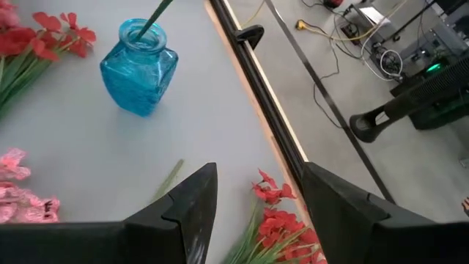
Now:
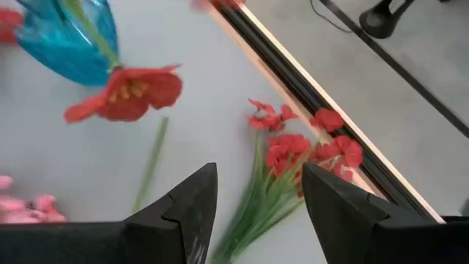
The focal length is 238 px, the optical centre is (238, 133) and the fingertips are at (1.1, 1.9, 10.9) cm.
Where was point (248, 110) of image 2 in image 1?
[253, 177]
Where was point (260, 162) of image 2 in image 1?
[252, 227]
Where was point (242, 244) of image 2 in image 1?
out of view
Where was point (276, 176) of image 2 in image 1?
[265, 246]
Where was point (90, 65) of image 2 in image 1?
[142, 100]
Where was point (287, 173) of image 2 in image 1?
[275, 246]
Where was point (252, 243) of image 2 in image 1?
out of view
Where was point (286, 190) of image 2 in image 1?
[269, 262]
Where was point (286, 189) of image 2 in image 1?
[269, 261]
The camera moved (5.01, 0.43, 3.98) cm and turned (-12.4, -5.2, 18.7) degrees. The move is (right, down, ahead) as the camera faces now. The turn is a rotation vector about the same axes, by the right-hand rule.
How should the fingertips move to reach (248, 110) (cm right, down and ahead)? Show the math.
Match in image 1: (253, 177)
Lens distortion: small
Corrected for the turn = (253, 177) rotated by (12.4, 5.2, -18.7) degrees = (279, 115)
Shift in x = 279 - 248 = 31 px
Pixels from centre = 279 - 238 = 41 px
Depth = (focal length * move right - pixels from centre * move ahead) / shift = (238 * 5.01 - 41 * 3.98) / 31 = (1192.38 - 163.18) / 31 = 1029.2 / 31 = 33.2 cm
Right of the camera = (x - centre x) * depth / focal length = (248 - 238) * 33.2 / 238 = 1.4 cm
Down from the camera = (y - centre y) * depth / focal length = (110 - 133) * 33.2 / 238 = -3.2 cm
From the fingertips = (right, down, depth) - fingertips = (1.4, -3.2, 33.2) - (1.1, 1.9, 10.9) = (0.3, -5.1, 22.3) cm
Between the fingers? no
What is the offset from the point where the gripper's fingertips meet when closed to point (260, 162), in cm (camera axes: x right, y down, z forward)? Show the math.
Match in image 1: (252, 227)
Lens distortion: small
Corrected for the turn = (252, 227) rotated by (12.4, 5.2, -18.7) degrees = (292, 161)
Shift in x = 292 - 260 = 32 px
Pixels from centre = 292 - 238 = 54 px
Depth = (focal length * move right - pixels from centre * move ahead) / shift = (238 * 5.01 - 54 * 3.98) / 32 = (1192.38 - 214.92) / 32 = 977.46 / 32 = 30.5 cm
Right of the camera = (x - centre x) * depth / focal length = (260 - 238) * 30.5 / 238 = 2.8 cm
Down from the camera = (y - centre y) * depth / focal length = (162 - 133) * 30.5 / 238 = 3.7 cm
From the fingertips = (right, down, depth) - fingertips = (2.8, 3.7, 30.5) - (1.1, 1.9, 10.9) = (1.7, 1.8, 19.6) cm
Between the fingers? no
